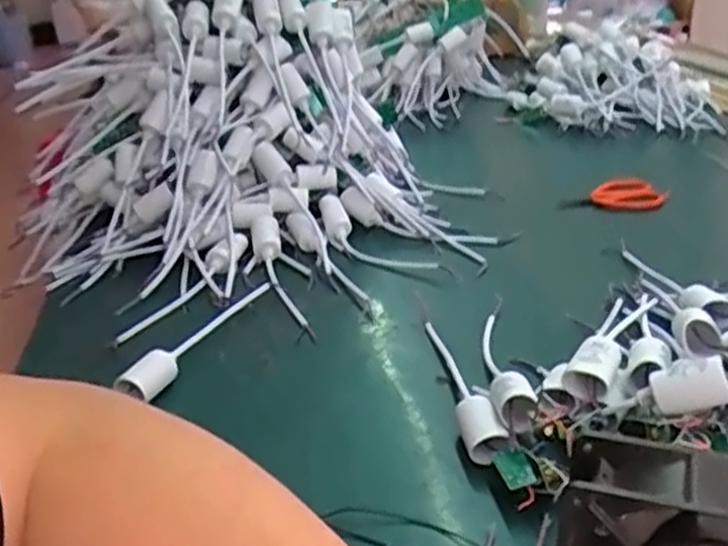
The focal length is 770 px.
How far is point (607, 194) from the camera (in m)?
0.892
